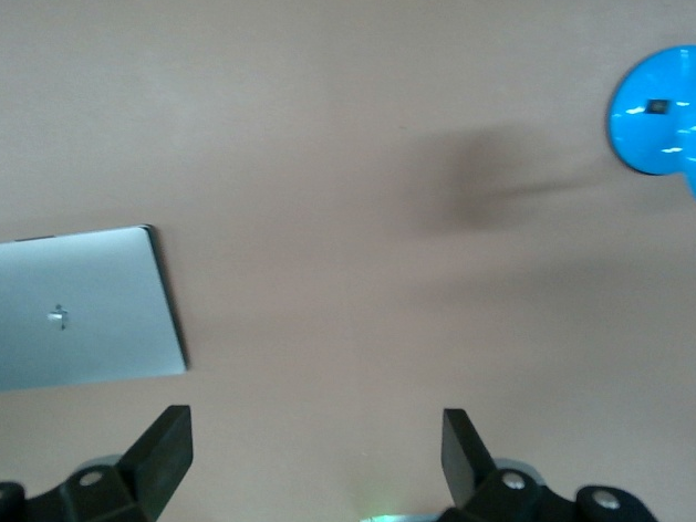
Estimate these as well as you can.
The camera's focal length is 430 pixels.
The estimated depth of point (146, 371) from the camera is 60 centimetres.
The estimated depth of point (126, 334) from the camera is 58 centimetres.
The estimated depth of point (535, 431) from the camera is 62 centimetres.
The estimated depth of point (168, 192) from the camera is 53 centimetres.
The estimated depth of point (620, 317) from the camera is 57 centimetres.
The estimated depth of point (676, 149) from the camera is 49 centimetres.
